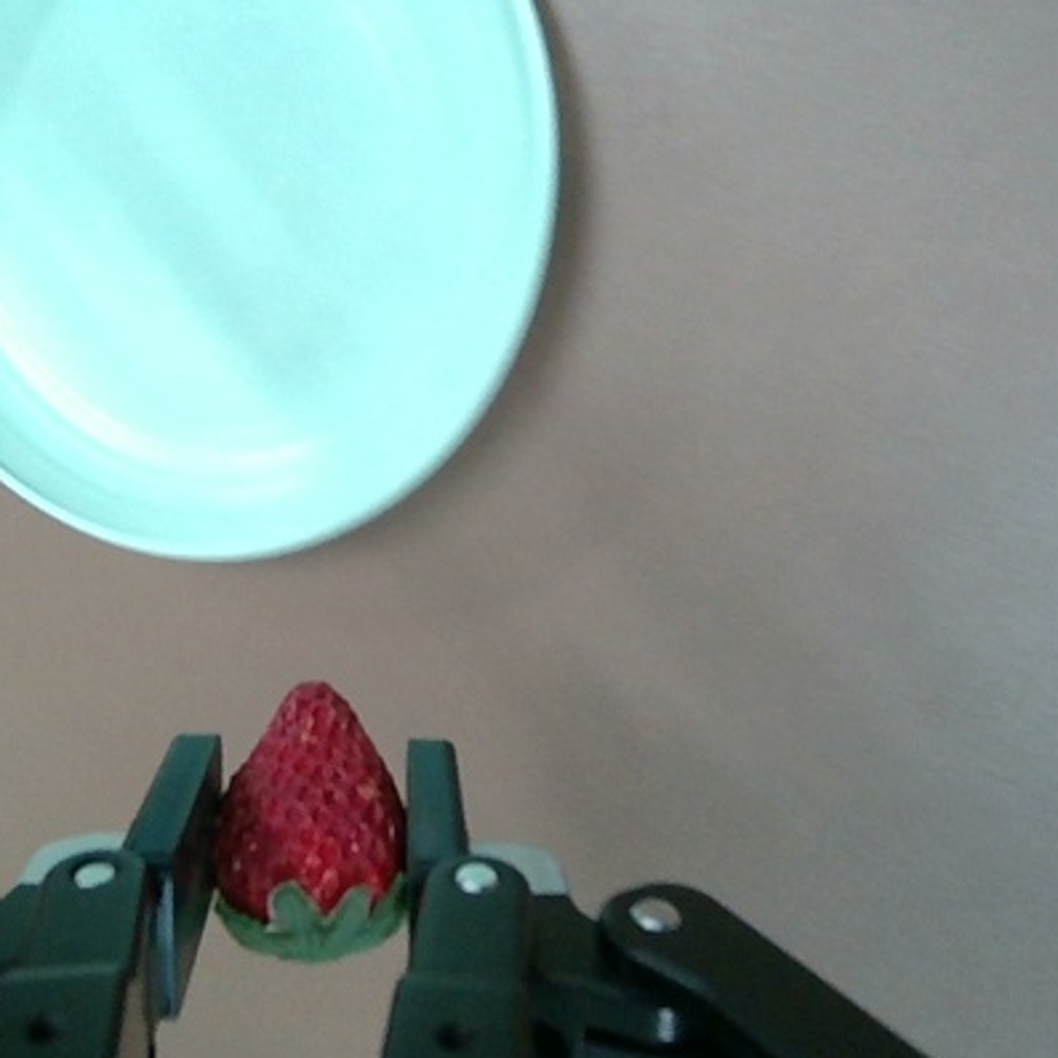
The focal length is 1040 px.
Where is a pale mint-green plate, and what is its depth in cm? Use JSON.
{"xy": [193, 113], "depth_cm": 26.7}
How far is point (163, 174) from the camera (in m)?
0.274
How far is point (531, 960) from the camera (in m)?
0.107
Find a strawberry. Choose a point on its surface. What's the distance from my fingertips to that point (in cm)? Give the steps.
Where the fingertips would meet: at (311, 836), depth ≈ 16.4 cm
Strawberry: at (310, 814), depth ≈ 13.9 cm
Forward = object depth - fingertip depth = 13.9 - 16.4 = -2.5 cm
Right of the fingertips ≈ 0.1 cm
Down from the fingertips ≈ -1.3 cm
Total distance = √(forward² + right² + down²) = √((-2.5)² + 0.1² + (-1.3)²) = 2.8 cm
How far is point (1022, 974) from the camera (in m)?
0.257
